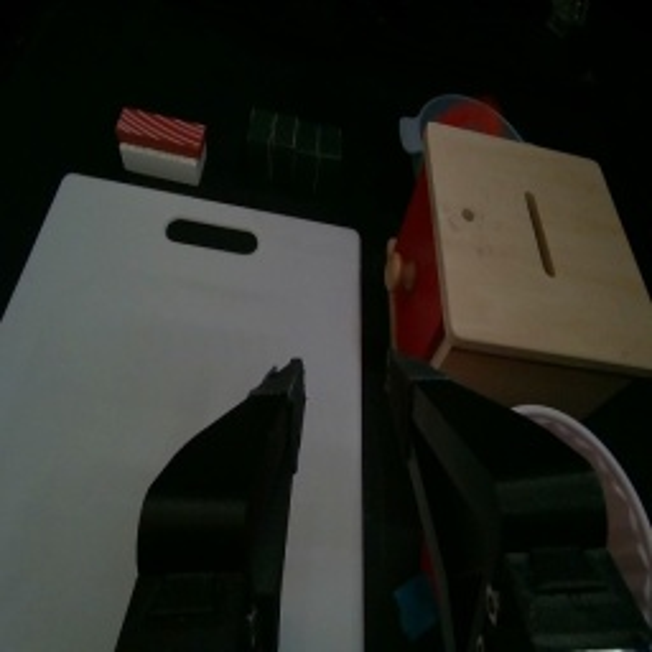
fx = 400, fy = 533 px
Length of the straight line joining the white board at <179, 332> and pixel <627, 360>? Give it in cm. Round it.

30

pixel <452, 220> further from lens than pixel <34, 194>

No.

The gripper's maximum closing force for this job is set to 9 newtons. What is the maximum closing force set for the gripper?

9 newtons

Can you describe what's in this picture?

A dark gripper reaches over a dimly lit surface with a white board, a wooden box with a slot in its top, a red and white block, a dark green block with lines on it, and parts of some round containers.

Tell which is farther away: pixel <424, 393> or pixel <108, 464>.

pixel <108, 464>

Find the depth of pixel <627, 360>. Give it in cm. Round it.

23

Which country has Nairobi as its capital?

Kenya

